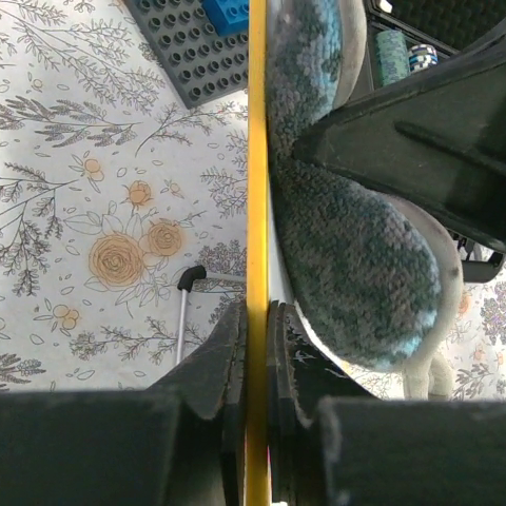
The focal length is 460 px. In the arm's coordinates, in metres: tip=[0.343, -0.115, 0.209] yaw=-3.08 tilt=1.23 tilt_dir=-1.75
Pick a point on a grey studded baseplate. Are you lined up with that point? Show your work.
Grey studded baseplate: pixel (201, 57)
Where the gripper would land if it went straight down: (107, 353)
Gap right in the image ≈ 0.050 m
Gap up in the image ≈ 0.253 m
Image right, in the arm's axes = (cos(yaw), sin(yaw)) = (cos(-3.08), sin(-3.08)) = (-0.998, -0.062)
Image up, in the arm's axes = (-sin(yaw), cos(yaw)) = (0.062, -0.998)
Move = gap right × image right + gap up × image up = 0.050 × (-0.998, -0.062) + 0.253 × (0.062, -0.998) = (-0.034, -0.256) m
Target = tip + move = (0.343, -0.115) + (-0.034, -0.256) = (0.309, -0.371) m
Length of the move = √((-0.034)² + (-0.256)²) = 0.258 m
Lined up (within 0.02 m)? 0.258 ≥ 0.02, so no
